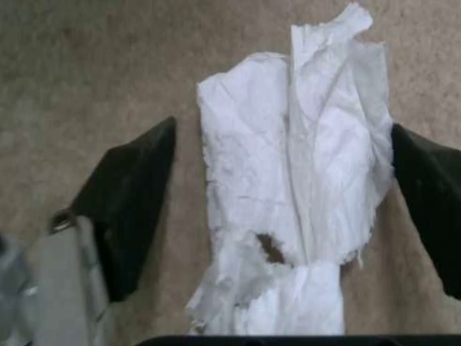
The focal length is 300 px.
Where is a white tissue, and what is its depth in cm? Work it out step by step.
Location: (297, 141)
Edge pixels: (207, 165), (392, 173)
Size in pixels = √((392 - 207)² + (173 - 165)²) = 185 px
True size ≈ 7.7 cm
Depth = focal length · true size / size in pixels = 300 · 7.7 / 185 = 12.5 cm
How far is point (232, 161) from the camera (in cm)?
12.2
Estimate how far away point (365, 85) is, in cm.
13.5
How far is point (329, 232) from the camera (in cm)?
11.2
